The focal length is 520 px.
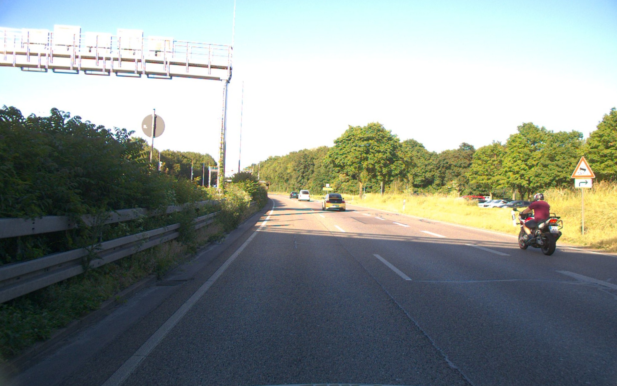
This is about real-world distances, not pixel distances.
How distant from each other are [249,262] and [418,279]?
370 cm

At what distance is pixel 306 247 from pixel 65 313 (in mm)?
9019

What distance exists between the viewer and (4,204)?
5.41m

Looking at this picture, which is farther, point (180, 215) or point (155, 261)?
point (180, 215)

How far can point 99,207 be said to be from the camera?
759cm

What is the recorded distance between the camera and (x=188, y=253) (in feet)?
39.9

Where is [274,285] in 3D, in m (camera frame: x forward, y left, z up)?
(8.52, 0.55, -1.43)

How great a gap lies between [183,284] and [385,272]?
3.89 metres

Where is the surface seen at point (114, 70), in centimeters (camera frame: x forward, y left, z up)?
(2990, 1108, 664)

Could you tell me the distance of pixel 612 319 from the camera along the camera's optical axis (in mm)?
6583

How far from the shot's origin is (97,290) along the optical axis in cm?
686

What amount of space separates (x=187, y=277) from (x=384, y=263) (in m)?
4.30

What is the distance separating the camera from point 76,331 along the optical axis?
5.81 m

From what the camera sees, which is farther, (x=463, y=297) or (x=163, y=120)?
(x=163, y=120)

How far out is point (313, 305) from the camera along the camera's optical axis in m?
7.09

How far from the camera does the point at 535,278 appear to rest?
9692mm

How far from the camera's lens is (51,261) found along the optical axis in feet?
18.7

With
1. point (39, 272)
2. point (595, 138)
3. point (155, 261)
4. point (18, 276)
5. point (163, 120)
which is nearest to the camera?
point (18, 276)

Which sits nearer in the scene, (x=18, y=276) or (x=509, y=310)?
(x=18, y=276)

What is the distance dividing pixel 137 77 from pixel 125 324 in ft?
88.8

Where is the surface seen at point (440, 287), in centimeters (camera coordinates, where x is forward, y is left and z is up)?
(856, -217, -147)

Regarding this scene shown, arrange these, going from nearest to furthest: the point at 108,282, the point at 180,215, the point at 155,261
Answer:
1. the point at 108,282
2. the point at 155,261
3. the point at 180,215

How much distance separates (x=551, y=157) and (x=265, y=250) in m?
70.0
